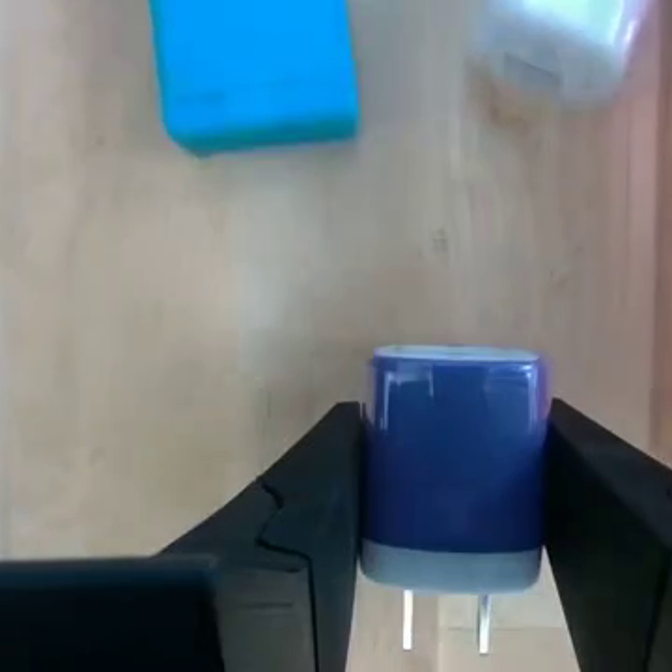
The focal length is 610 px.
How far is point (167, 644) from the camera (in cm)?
3.5
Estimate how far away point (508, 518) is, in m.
0.09
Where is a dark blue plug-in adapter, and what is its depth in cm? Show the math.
Pixel: (456, 463)
Endpoints: (449, 592), (460, 348)
Span in pixels = √((460 - 449)² + (592 - 348)²) = 244 px
Actual span ≈ 3.8 cm
Distance = focal length × actual span / span in pixels = 610 × 3.8 / 244 = 9.5 cm
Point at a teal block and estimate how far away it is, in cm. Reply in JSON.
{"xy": [254, 70], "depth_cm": 11.1}
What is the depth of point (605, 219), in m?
0.13
